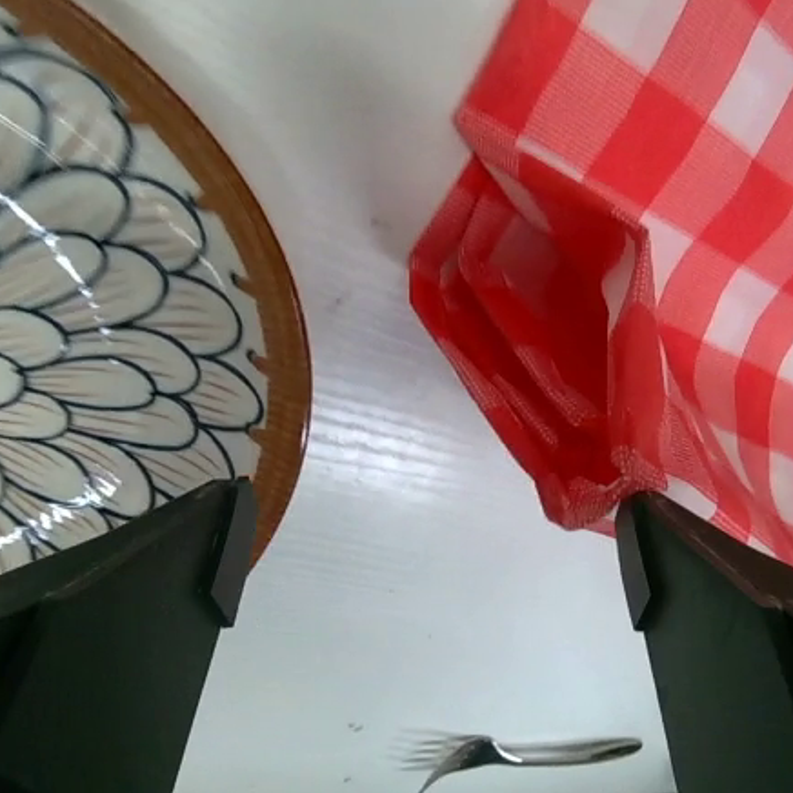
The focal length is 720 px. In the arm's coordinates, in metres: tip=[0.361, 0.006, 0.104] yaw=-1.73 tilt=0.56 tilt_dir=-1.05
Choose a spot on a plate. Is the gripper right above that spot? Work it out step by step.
Plate: pixel (93, 342)
Going straight down, the gripper lands at: (316, 341)
Error right in the image ~ -0.059 m
Error up in the image ~ 0.015 m
Image right, in the arm's axes = (cos(yaw), sin(yaw)) = (cos(-1.73), sin(-1.73)) = (-0.159, -0.987)
Image up, in the arm's axes = (-sin(yaw), cos(yaw)) = (0.987, -0.159)
Move = error right * image right + error up * image up = -0.059 * (-0.159, -0.987) + 0.015 * (0.987, -0.159) = (0.024, 0.056) m
Goal = tip + move = (0.361, 0.006) + (0.024, 0.056) = (0.385, 0.062) m
Distance to move = sqrt(0.024**2 + 0.056**2) = 0.061 m
Lined up (within 0.02 m)? 0.061 >= 0.02, so no
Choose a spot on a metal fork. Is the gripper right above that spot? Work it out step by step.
Metal fork: pixel (446, 755)
Going straight down, the gripper lands at: (316, 341)
Error right in the image ~ 0.047 m
Error up in the image ~ -0.254 m
Image right, in the arm's axes = (cos(yaw), sin(yaw)) = (cos(-1.73), sin(-1.73)) = (-0.159, -0.987)
Image up, in the arm's axes = (-sin(yaw), cos(yaw)) = (0.987, -0.159)
Move = error right * image right + error up * image up = 0.047 * (-0.159, -0.987) + (-0.254) * (0.987, -0.159) = (-0.258, -0.006) m
Goal = tip + move = (0.361, 0.006) + (-0.258, -0.006) = (0.103, 0.000) m
Distance to move = sqrt((-0.258)**2 + (-0.006)**2) = 0.258 m
Lined up (within 0.02 m)? 0.258 >= 0.02, so no
